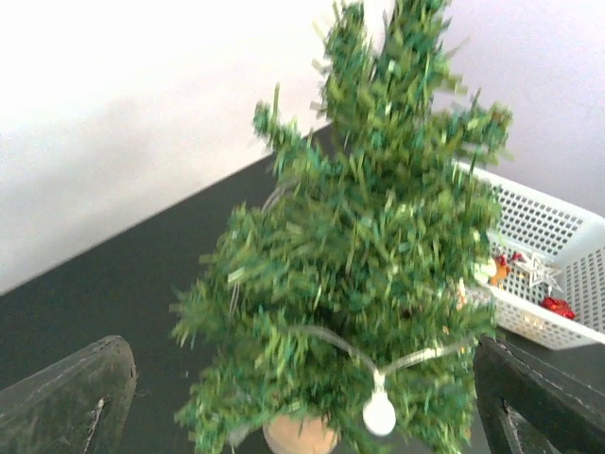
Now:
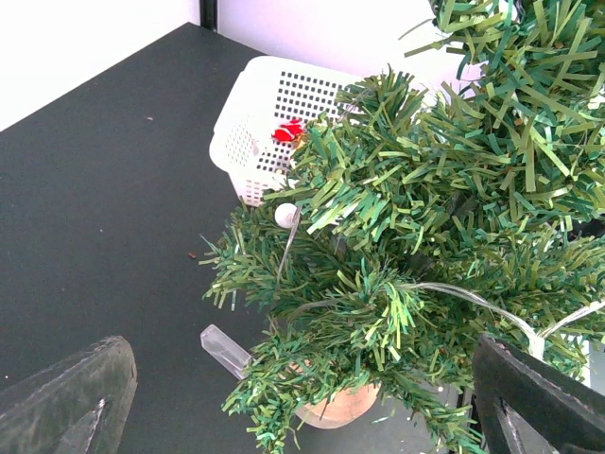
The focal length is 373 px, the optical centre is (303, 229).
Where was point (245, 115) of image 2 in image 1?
hidden
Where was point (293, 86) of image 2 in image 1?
hidden
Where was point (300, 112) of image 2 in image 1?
hidden
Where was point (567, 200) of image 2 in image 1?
moved
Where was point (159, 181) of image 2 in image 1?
hidden
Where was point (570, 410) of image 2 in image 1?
on the gripper
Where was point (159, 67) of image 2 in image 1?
[332, 145]
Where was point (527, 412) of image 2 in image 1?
on the gripper
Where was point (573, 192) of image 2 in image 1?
moved
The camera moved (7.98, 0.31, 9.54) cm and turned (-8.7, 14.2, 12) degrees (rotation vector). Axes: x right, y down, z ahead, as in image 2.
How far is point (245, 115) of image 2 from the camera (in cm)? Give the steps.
Same point in image 1: hidden, so can't triangulate
Depth by eye ≈ 52.9 cm
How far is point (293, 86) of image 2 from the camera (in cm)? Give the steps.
Same point in image 1: hidden, so can't triangulate
Depth by eye ≈ 60.1 cm
